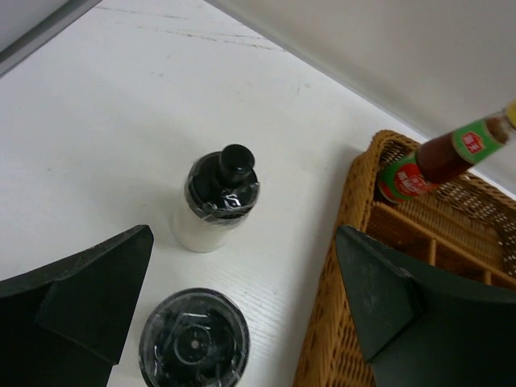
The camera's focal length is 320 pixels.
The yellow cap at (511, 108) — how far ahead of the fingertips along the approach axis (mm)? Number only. 158
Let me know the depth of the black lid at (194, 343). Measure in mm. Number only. 176
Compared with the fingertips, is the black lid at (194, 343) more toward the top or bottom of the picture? Bottom.
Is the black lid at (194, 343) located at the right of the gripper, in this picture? Nope.
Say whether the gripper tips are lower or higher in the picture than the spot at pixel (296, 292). Higher.
